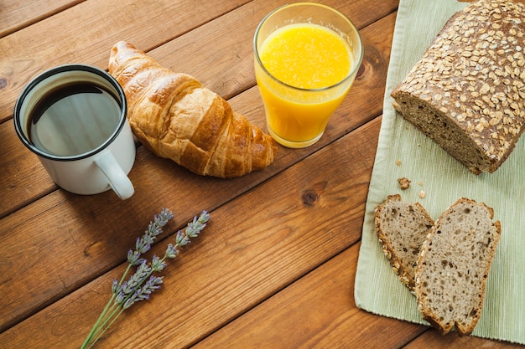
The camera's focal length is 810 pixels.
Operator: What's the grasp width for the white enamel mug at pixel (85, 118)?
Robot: 7.8 centimeters
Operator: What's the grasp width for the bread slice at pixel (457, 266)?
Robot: 5.5 centimeters
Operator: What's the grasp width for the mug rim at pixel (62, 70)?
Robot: 8.6 centimeters
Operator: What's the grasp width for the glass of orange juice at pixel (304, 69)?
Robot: 7.9 centimeters
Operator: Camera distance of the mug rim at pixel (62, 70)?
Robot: 61.3 centimeters
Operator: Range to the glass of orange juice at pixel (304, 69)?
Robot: 63.2 centimeters
